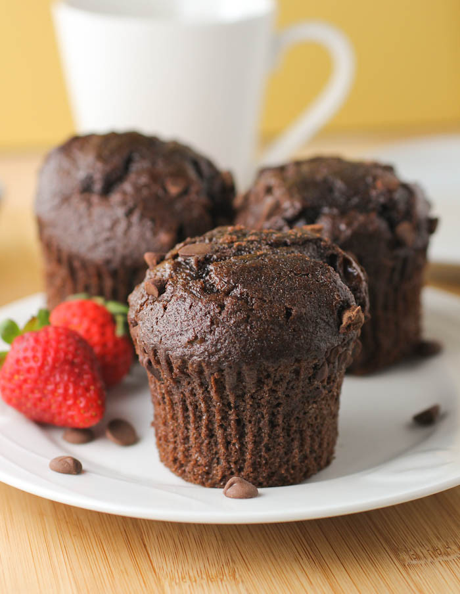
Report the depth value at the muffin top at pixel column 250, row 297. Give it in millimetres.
307 millimetres.

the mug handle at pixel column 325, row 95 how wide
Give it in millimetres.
35 millimetres.

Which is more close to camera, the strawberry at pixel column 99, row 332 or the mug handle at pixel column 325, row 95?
The strawberry.

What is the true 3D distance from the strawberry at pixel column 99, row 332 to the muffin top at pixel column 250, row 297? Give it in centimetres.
7.5 centimetres.

